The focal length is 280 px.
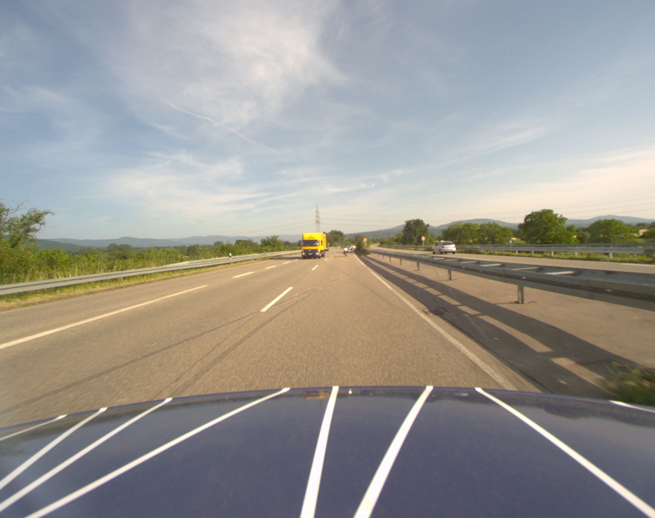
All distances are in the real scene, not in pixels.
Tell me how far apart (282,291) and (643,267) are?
16.2 metres

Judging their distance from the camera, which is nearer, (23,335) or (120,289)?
(23,335)

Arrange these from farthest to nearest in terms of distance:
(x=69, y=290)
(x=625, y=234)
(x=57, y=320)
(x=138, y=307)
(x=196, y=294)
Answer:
(x=625, y=234)
(x=69, y=290)
(x=196, y=294)
(x=138, y=307)
(x=57, y=320)

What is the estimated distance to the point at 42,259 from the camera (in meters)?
17.1

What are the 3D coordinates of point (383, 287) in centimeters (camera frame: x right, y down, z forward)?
(222, 110, 1105)

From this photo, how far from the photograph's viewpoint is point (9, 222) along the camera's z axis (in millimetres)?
38494

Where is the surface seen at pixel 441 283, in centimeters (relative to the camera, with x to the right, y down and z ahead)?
(425, 91, 1023)

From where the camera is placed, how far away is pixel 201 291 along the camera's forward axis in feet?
36.7

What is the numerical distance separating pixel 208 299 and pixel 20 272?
11.1 metres

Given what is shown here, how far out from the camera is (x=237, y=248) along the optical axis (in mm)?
39131

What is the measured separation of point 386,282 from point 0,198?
50766mm

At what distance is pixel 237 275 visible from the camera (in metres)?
17.0

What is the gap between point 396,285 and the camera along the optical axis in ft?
36.4

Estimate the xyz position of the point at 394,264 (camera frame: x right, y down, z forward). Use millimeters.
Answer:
(4953, 400, 20266)

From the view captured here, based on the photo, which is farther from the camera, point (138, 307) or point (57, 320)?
point (138, 307)

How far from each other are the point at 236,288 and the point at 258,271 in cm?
797

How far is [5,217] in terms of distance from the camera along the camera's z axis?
116 feet

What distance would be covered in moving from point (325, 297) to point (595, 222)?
310 feet

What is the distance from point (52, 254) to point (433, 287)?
21567 mm

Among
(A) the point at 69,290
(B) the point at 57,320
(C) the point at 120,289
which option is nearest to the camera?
(B) the point at 57,320

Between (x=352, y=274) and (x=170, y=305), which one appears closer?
(x=170, y=305)

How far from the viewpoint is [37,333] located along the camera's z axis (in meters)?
6.19

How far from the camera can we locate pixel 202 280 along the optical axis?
15.8m
